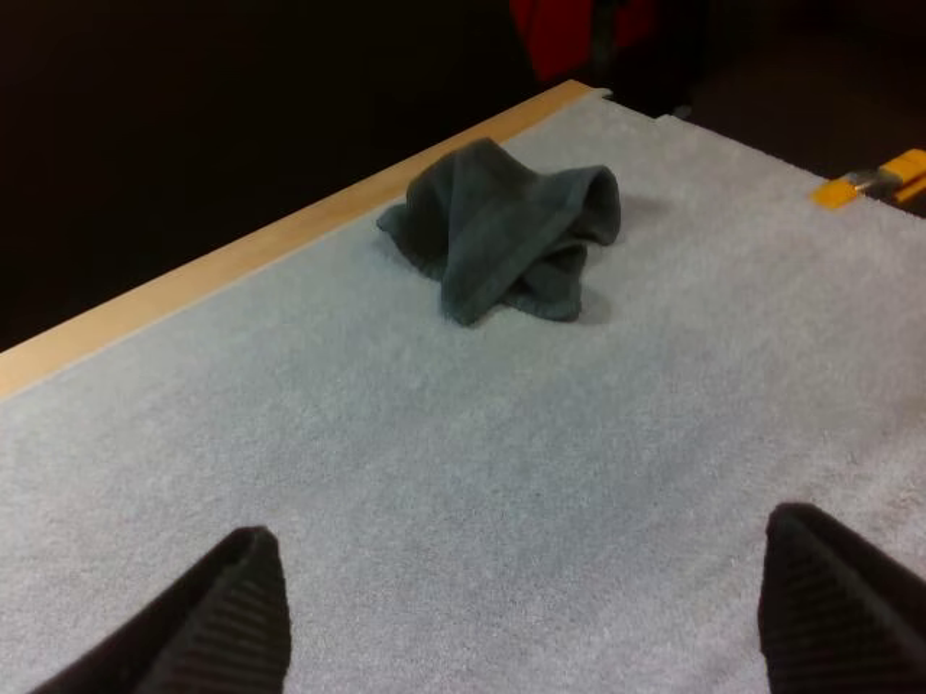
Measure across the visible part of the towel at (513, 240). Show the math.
Physical span: about 16.4 cm
Endpoints: (388, 211), (585, 257)
Span in pixels = sqrt((585 - 388)^2 + (257 - 211)^2) = 202 px
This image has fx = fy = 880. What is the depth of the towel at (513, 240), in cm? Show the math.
Distance = focal length * physical span / span in pixels = 880 * 16.4 / 202 = 71.4 cm
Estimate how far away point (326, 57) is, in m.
0.969
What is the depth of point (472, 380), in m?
0.600
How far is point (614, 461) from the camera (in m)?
0.536
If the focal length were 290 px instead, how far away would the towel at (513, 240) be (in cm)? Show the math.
Distance = focal length * physical span / span in pixels = 290 * 16.4 / 202 = 23.5 cm
